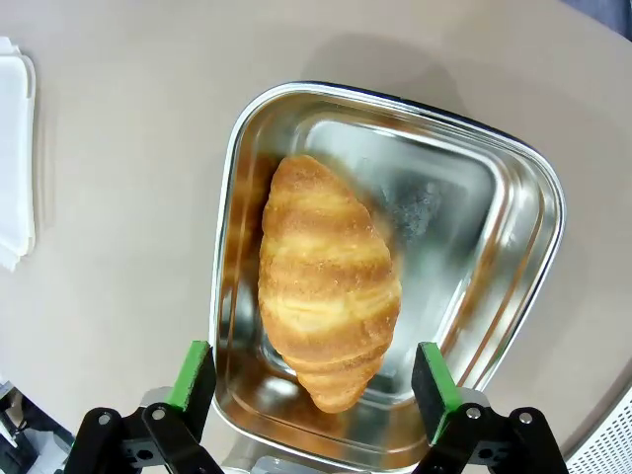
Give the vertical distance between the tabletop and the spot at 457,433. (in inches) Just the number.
4.3
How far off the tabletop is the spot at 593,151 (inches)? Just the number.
0.0
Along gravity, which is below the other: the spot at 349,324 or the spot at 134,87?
spot at 134,87
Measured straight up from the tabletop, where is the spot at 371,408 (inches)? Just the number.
0.6
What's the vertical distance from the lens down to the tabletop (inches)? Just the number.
6.8
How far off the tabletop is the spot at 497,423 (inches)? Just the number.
4.1
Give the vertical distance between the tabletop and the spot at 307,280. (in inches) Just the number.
1.8
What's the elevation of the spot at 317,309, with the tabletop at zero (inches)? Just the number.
1.9
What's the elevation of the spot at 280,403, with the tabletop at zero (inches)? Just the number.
1.2
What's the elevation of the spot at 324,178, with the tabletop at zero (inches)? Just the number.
1.0
